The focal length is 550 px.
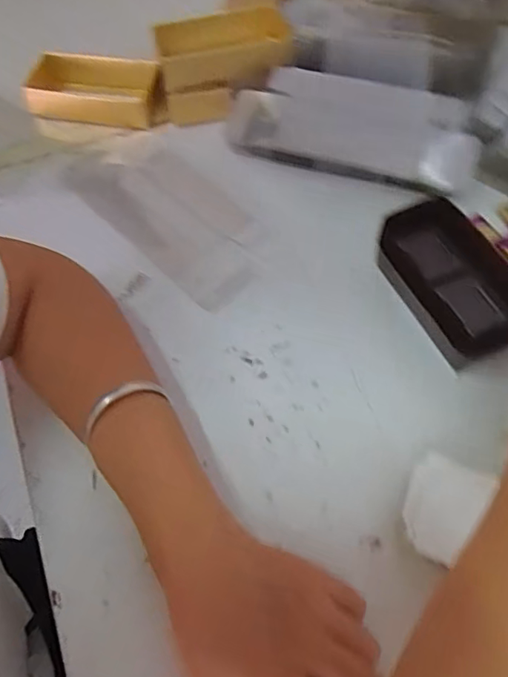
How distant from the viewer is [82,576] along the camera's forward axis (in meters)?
0.320

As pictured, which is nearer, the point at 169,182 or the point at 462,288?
the point at 462,288

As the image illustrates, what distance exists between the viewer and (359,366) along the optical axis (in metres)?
0.382

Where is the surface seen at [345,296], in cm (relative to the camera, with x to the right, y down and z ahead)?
(6.9, -3.2, 41.2)

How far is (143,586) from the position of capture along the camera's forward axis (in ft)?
1.041

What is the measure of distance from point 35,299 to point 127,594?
184 mm

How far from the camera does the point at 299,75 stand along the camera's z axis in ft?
1.581

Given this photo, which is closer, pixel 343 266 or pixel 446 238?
pixel 446 238

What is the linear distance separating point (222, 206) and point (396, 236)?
0.498ft

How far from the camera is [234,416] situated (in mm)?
367

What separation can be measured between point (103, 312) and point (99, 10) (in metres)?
0.707

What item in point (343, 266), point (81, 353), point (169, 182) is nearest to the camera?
point (81, 353)

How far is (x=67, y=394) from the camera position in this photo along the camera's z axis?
1.111 feet

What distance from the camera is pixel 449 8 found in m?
0.533

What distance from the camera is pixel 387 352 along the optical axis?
38.6cm

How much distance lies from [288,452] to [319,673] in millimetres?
129

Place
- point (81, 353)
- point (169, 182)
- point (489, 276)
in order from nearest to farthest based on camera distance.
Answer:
1. point (81, 353)
2. point (489, 276)
3. point (169, 182)

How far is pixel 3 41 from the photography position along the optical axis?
89.2cm

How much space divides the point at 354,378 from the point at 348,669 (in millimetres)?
177

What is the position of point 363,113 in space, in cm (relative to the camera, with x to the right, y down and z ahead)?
(9.6, -19.7, 47.9)

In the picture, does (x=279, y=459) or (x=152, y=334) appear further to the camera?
(x=152, y=334)

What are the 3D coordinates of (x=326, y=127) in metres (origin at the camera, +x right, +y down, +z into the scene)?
(0.064, -0.185, 0.481)

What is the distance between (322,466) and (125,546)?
130 millimetres
